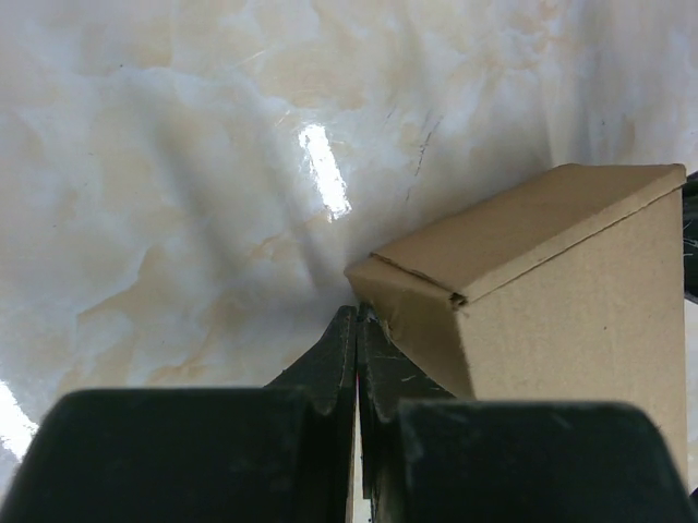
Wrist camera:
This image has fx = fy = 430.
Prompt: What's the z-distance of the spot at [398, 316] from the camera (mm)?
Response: Looks like 132 millimetres.

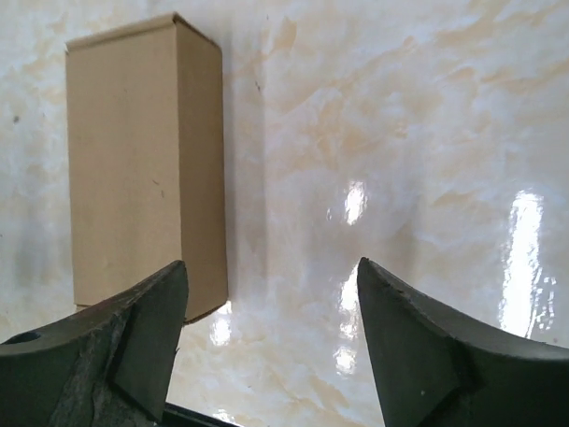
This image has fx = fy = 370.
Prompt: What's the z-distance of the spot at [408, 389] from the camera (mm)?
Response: Looks like 92 millimetres.

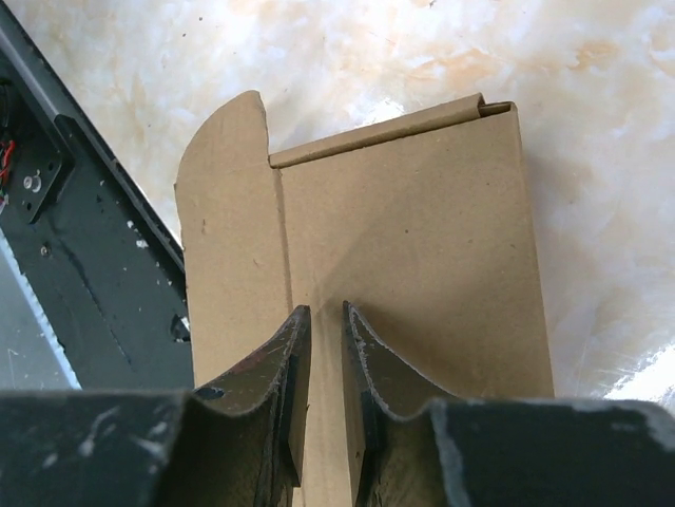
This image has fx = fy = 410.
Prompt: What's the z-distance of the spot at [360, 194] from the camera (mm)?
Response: Looks like 148 millimetres.

